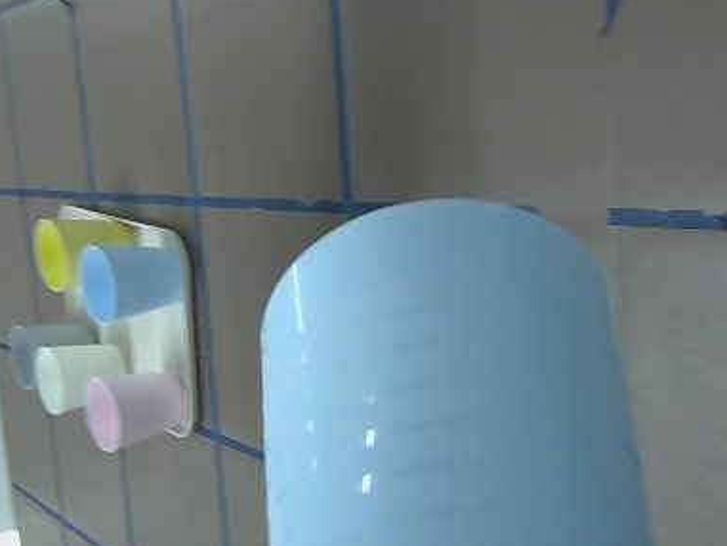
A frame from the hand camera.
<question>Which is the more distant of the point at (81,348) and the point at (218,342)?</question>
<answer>I'd go with the point at (81,348).</answer>
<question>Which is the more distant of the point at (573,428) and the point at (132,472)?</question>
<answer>I'd go with the point at (132,472).</answer>
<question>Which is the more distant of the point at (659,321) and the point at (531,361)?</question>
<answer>I'd go with the point at (659,321).</answer>
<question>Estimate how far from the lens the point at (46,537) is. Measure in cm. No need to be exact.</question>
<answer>Depth: 137 centimetres.</answer>
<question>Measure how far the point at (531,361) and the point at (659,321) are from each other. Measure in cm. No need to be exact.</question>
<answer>Around 37 centimetres.</answer>
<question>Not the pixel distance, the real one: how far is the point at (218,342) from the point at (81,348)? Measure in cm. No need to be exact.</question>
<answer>Around 23 centimetres.</answer>
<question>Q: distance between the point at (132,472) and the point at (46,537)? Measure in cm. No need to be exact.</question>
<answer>39 centimetres or so.</answer>
